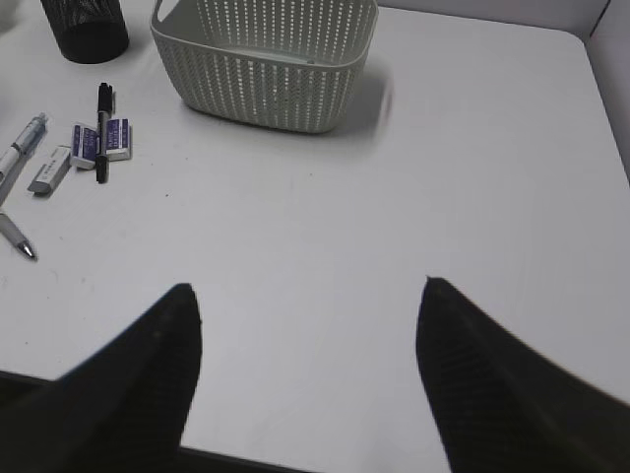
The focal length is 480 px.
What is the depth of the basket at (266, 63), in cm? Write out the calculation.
Real span: about 18.7 cm
Opposite edges: (164, 66), (362, 66)
Span in pixels = 362 - 164 = 198 px
Distance = focal length * real span / span in pixels = 480 * 18.7 / 198 = 45.3 cm
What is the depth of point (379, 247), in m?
0.407
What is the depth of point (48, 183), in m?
0.421
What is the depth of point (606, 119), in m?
0.532
